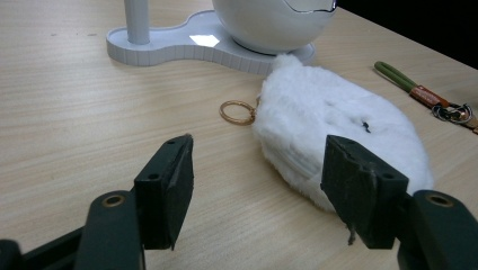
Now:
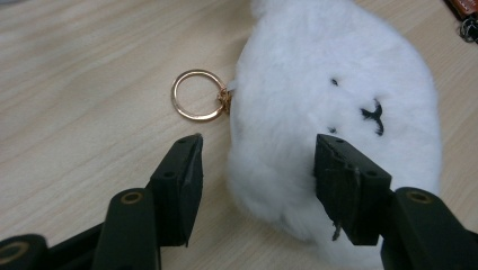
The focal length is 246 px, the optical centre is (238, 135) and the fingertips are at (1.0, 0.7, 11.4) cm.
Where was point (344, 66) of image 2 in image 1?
[335, 99]
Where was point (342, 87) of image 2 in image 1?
[334, 106]
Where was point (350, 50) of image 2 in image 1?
[338, 93]
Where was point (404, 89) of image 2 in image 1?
[383, 115]
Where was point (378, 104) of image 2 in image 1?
[364, 122]
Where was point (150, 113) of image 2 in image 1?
[204, 114]
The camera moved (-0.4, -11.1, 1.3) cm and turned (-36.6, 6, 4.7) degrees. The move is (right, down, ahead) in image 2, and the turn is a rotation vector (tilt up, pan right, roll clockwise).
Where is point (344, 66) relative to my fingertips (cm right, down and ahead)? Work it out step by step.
Same point in image 1: (335, 99)
Lens distortion: small
Corrected for the turn = (335, 99) rotated by (36.6, -6, -4.7) degrees = (325, -115)
Parallax in y = -115 - 66 = -181 px
Pixels from centre = -115 - 135 = -250 px
Depth = (focal length × move down - pixels from centre × move ahead) / parallax = (246 × (-11.1) - (-250) × 1.3) / (-181) = (-2730.6 - (-325)) / (-181) = -2405.6 / (-181) = 13.3 cm
Right of the camera = (x - centre x) × depth / focal length = (344 - 238) × 13.3 / 246 = 5.7 cm
Down from the camera = (y - centre y) × depth / focal length = (66 - 135) × 13.3 / 246 = -3.7 cm
Offset = (right, down, depth) - fingertips = (5.7, -3.7, 13.3) - (1.0, 0.7, 11.4) = (4.7, -4.4, 1.9) cm
Is that point where the fingertips would close? no
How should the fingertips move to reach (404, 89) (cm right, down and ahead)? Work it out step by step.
Same point in image 1: (383, 115)
Lens distortion: small
Corrected for the turn = (383, 115) rotated by (36.6, -6, -4.7) degrees = (380, -89)
Parallax in y = -89 - 89 = -178 px
Pixels from centre = -89 - 135 = -224 px
Depth = (focal length × move down - pixels from centre × move ahead) / parallax = (246 × (-11.1) - (-224) × 1.3) / (-178) = (-2730.6 - (-291.2)) / (-178) = -2439.4 / (-178) = 13.7 cm
Right of the camera = (x - centre x) × depth / focal length = (404 - 238) × 13.7 / 246 = 9.2 cm
Down from the camera = (y - centre y) × depth / focal length = (89 - 135) × 13.7 / 246 = -2.6 cm
Offset = (right, down, depth) - fingertips = (9.2, -2.6, 13.7) - (1.0, 0.7, 11.4) = (8.2, -3.3, 2.3) cm
Is that point where the fingertips would close? no
